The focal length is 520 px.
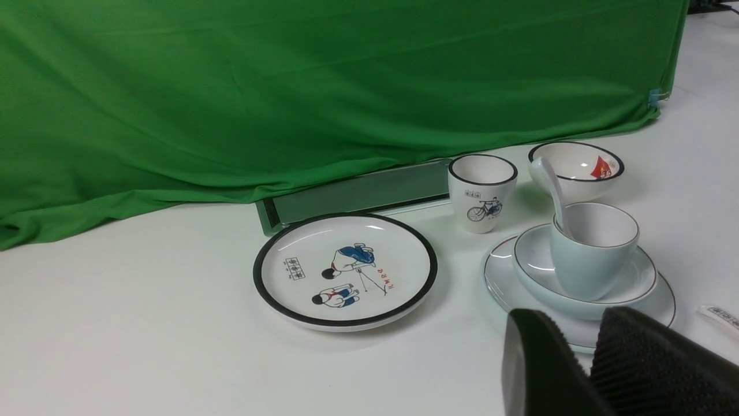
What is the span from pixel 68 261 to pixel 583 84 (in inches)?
29.68

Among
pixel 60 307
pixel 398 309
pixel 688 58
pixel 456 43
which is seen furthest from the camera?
pixel 688 58

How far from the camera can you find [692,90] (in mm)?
1031

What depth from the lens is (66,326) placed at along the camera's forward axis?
19.71 inches

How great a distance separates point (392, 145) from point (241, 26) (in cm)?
26.1

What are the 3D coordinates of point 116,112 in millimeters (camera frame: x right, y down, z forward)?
(-300, -120, 618)

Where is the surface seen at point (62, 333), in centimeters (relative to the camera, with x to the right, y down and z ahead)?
(-29.0, 11.2, 49.3)

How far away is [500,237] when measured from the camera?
0.615 m

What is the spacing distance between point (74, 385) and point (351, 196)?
0.378m

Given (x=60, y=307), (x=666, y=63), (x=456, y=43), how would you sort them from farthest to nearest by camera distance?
1. (x=666, y=63)
2. (x=456, y=43)
3. (x=60, y=307)

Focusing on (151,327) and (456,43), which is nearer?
(151,327)

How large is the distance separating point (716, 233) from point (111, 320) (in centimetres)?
67.0

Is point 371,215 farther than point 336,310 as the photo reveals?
Yes

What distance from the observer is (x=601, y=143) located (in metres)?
0.830

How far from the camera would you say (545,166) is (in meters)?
0.473

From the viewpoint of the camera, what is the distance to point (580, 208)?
501 millimetres

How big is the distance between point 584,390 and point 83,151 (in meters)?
0.672

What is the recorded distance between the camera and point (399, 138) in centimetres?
75.2

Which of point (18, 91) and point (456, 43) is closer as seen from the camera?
point (18, 91)

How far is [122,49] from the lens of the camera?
1.935 ft

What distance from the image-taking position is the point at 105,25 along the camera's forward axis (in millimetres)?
573

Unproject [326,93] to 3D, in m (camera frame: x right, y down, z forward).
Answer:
(-0.059, -0.160, 0.689)

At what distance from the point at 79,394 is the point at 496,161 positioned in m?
0.478
